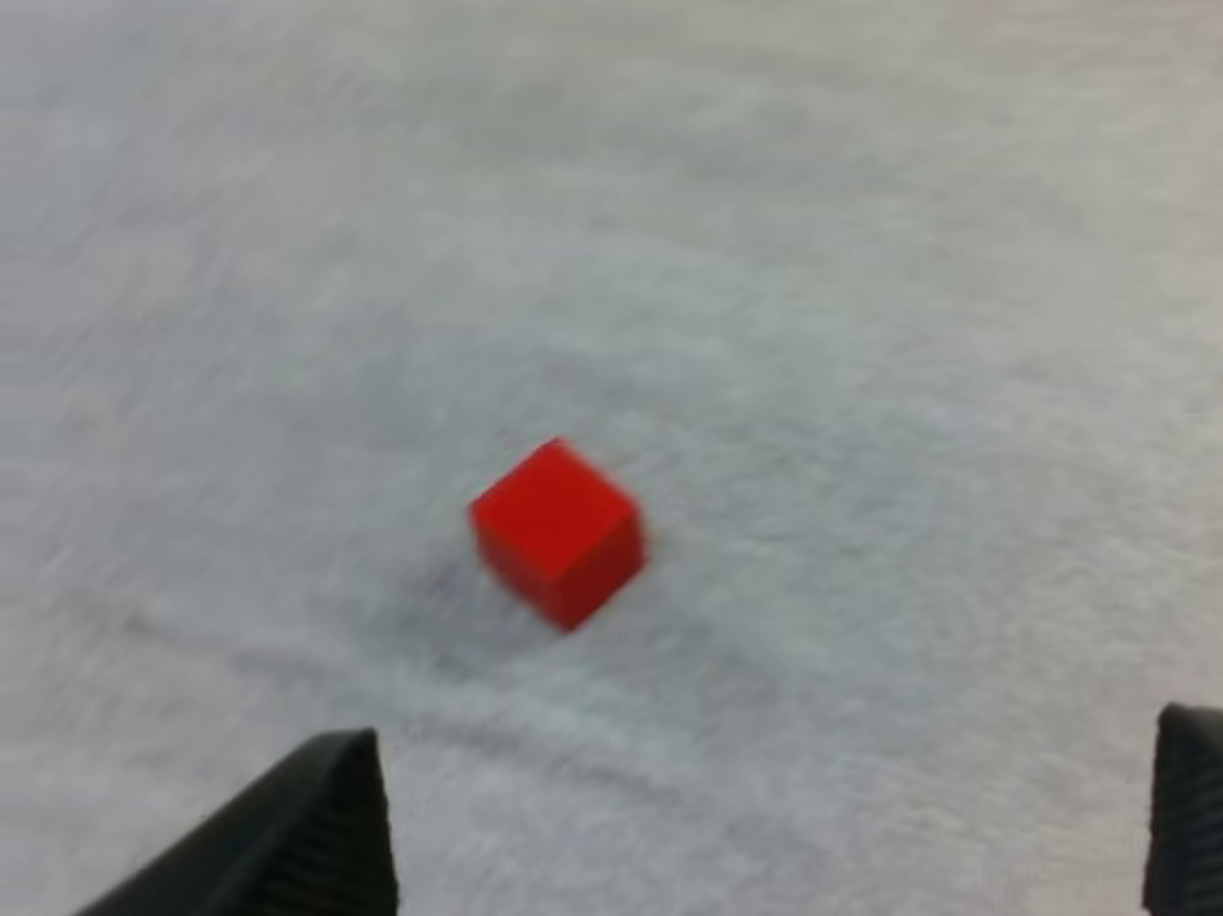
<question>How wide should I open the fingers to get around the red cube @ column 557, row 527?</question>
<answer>Approximately 5.2 centimetres</answer>
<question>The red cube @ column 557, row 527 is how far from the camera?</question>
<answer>Approximately 40.2 centimetres</answer>
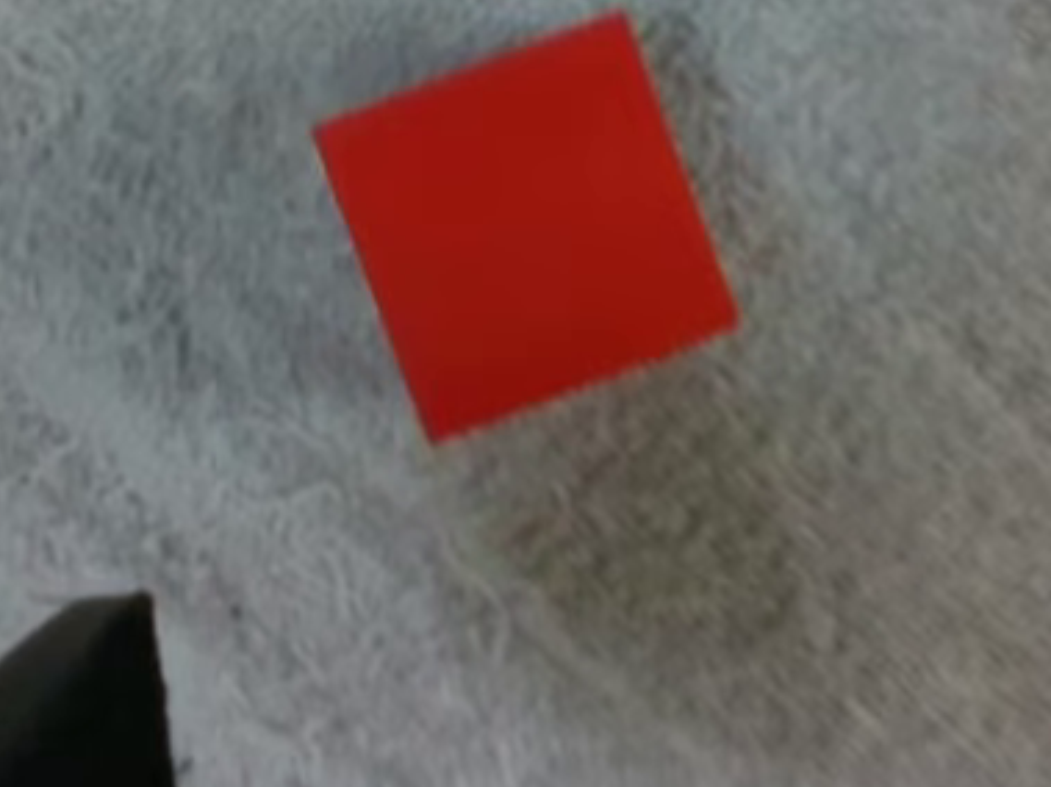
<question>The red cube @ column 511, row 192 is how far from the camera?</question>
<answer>Approximately 19.3 centimetres</answer>
